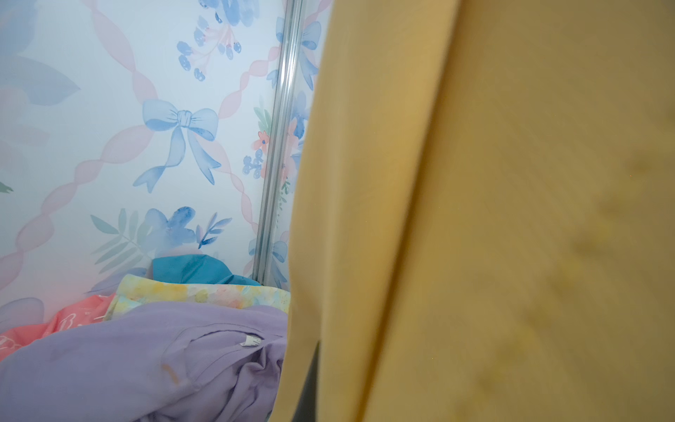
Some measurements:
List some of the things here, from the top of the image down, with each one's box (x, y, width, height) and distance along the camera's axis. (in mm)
teal cloth: [152, 255, 109, 31], 527 mm
yellow floral cloth: [104, 275, 186, 45], 361 mm
lavender shirt: [0, 302, 287, 120], 252 mm

